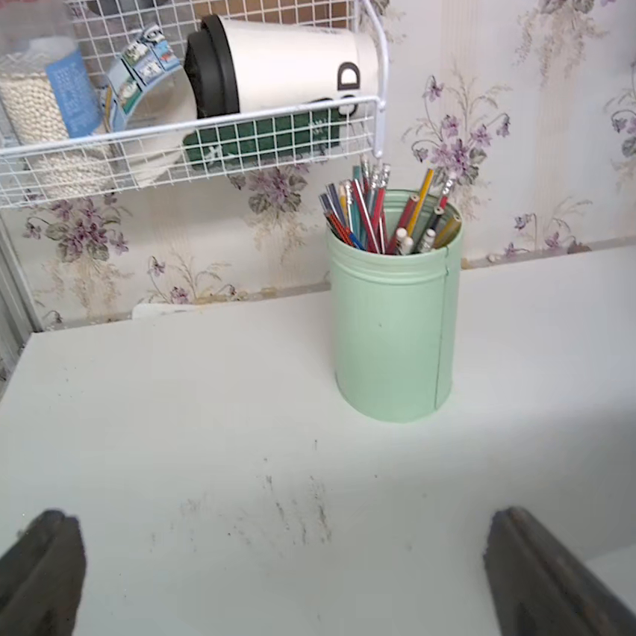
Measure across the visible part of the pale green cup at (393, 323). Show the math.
Physical span ≈ 9.4 cm
Endpoints: (333, 325), (454, 323)
Span in the image = √((454 − 333)² + (325 − 323)²) = 121 px
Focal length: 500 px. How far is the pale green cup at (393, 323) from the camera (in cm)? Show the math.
Depth = focal length × physical span ÷ span in the image = 500 × 9.4 ÷ 121 = 38.8 cm
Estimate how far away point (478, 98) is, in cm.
55.0
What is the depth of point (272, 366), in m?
0.495
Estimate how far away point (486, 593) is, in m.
0.315
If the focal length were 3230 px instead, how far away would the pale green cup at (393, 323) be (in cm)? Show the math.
Depth = focal length × physical span ÷ span in the image = 3230 × 9.4 ÷ 121 = 250.9 cm
